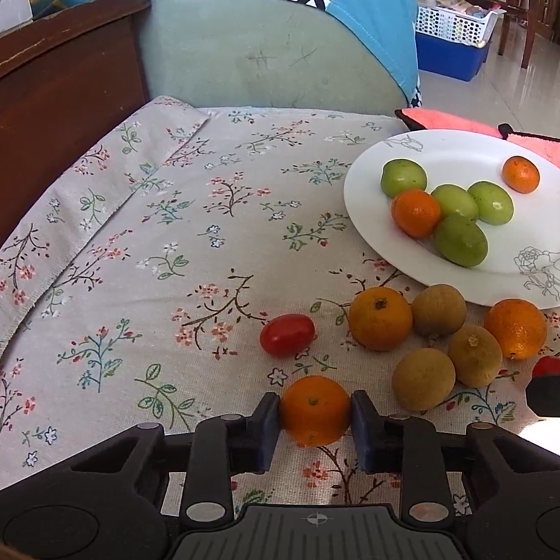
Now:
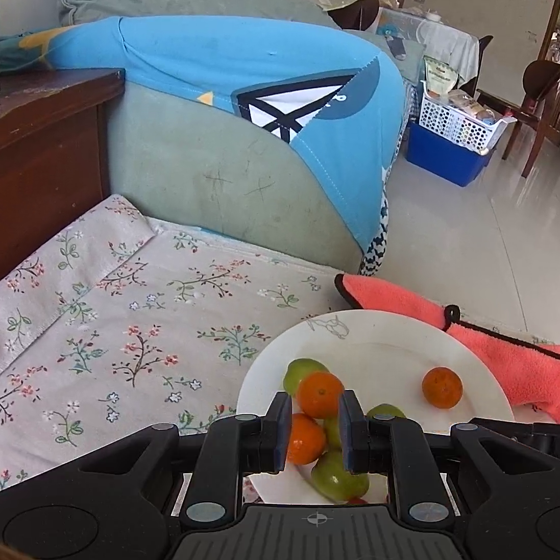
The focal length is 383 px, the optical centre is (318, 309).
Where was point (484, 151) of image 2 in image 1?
[481, 43]
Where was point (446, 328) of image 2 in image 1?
[505, 138]
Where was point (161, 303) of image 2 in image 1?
[235, 159]
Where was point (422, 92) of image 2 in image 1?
out of view
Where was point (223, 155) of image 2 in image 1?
[263, 34]
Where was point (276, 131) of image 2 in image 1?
[311, 3]
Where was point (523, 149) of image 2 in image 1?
[516, 46]
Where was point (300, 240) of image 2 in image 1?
[350, 96]
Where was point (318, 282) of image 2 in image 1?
[377, 125]
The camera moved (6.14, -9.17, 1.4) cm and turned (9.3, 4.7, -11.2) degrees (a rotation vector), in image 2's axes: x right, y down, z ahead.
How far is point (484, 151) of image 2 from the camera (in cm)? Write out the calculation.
In image 1: (481, 43)
Lens distortion: too large to triangulate
Depth ≈ 145.9 cm
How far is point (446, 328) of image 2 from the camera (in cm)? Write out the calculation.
In image 1: (505, 138)
Lens distortion: too large to triangulate
Depth ≈ 32.7 cm
